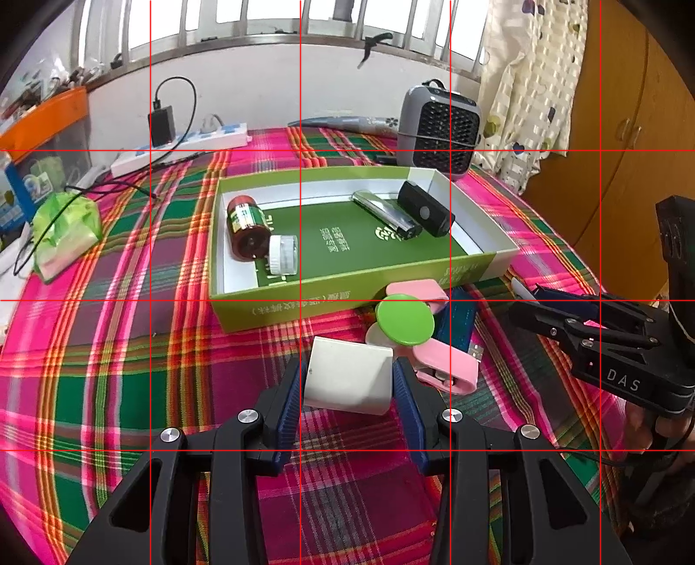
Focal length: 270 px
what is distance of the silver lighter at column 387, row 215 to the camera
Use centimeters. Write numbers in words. twenty-four centimetres
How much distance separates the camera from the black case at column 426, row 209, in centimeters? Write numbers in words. twenty-four centimetres
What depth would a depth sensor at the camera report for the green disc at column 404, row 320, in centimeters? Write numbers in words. fourteen centimetres
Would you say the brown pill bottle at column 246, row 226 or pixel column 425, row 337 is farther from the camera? the brown pill bottle at column 246, row 226
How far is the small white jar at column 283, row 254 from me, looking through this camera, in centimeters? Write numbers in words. seventeen centimetres
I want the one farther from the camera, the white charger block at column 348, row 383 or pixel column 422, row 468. the white charger block at column 348, row 383
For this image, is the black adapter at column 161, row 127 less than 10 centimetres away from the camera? no
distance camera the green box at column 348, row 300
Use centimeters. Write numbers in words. seventeen centimetres
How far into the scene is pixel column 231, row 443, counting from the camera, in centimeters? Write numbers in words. six centimetres
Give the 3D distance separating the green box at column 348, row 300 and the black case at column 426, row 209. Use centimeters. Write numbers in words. fourteen centimetres
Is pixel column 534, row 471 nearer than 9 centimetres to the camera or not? yes
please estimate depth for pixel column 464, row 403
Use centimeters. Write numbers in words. fourteen centimetres
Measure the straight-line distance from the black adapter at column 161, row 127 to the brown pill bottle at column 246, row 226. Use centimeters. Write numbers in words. thirty-five centimetres
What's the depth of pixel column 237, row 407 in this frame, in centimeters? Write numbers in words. thirteen centimetres
